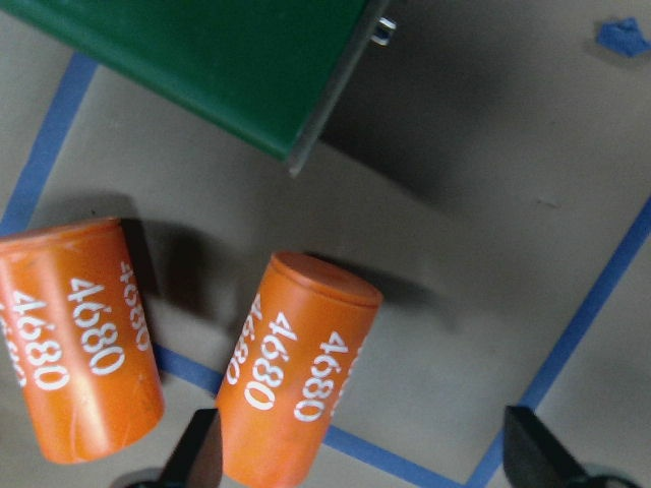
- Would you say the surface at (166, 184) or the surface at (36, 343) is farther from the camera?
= surface at (166, 184)
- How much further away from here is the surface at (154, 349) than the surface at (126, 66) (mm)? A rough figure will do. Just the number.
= 84
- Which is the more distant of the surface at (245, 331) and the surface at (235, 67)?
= surface at (245, 331)
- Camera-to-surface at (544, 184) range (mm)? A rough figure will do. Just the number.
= 205
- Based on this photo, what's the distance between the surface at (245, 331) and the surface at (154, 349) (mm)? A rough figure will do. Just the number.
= 57
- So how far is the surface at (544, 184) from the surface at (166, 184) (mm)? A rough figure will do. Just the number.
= 161
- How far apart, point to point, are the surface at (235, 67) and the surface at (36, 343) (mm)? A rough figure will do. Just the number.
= 112
